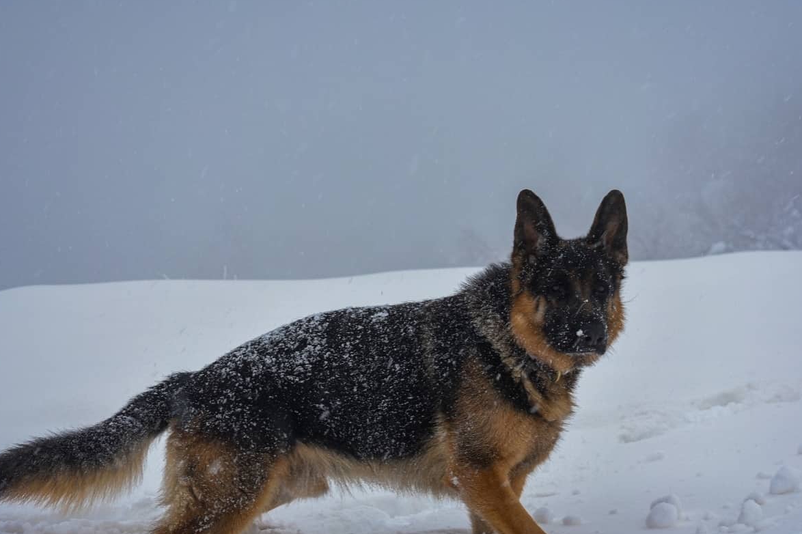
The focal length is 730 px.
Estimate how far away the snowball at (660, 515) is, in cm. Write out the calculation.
Endpoints: (646, 516), (679, 516)
Actual size ≈ 19.8 cm
Apparent size = 679 − 646 = 33 px
Distance = focal length × actual size / apparent size = 730 × 19.8 / 33 = 438.0 cm
